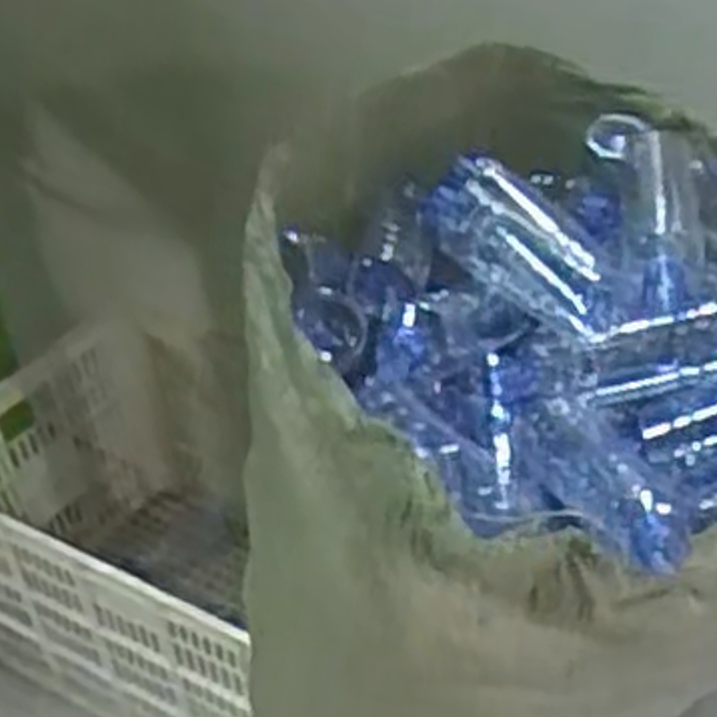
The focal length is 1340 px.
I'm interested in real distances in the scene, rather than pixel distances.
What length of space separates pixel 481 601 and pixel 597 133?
0.452 m

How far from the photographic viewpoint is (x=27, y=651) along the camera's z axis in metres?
1.813

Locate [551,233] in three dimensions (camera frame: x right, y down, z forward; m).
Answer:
(0.143, -0.092, 0.995)

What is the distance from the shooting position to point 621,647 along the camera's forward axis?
83.9 cm

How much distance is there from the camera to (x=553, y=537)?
2.538ft

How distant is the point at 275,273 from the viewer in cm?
92.8

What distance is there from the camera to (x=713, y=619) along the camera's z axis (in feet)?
2.860

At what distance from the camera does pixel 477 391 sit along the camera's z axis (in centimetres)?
98.6

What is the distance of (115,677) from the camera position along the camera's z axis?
171.1 cm

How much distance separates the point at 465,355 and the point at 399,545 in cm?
19.1

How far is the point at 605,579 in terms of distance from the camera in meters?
0.811

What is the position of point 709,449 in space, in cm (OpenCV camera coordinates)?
(24.4, 6.3, 91.2)

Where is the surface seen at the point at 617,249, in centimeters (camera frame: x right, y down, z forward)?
(19.6, -8.2, 101.1)

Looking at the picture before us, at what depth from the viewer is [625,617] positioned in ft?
2.691
